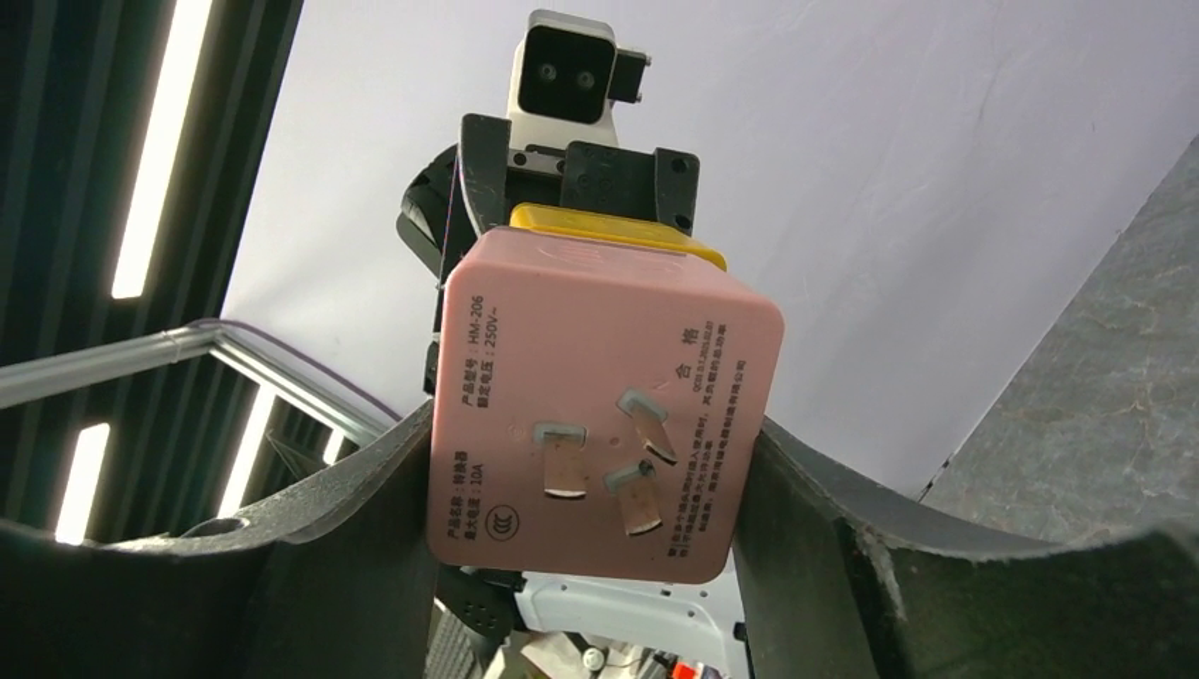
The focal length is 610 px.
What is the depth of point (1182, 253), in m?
0.456
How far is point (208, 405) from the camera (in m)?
2.668
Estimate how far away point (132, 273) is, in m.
1.968
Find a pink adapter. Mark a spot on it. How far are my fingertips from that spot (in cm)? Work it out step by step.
Where the fingertips would meet: at (589, 410), depth ≈ 15.0 cm
Pink adapter: at (605, 367), depth ≈ 10.5 cm
Forward = object depth − fingertip depth = 10.5 − 15.0 = -4.5 cm
Right of the fingertips ≈ 0.3 cm
Down from the fingertips ≈ -1.2 cm
Straight-line distance = √(forward² + right² + down²) = √((-4.5)² + 0.3² + (-1.2)²) = 4.7 cm
